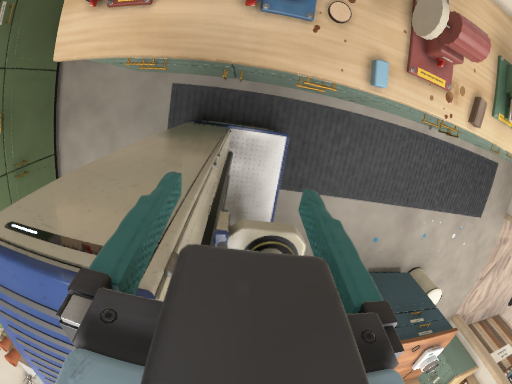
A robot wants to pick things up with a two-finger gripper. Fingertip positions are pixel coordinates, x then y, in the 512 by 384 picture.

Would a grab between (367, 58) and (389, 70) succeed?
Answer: Yes

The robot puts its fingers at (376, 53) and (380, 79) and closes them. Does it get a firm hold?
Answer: No

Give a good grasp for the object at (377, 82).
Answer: [[367, 61], [389, 70]]

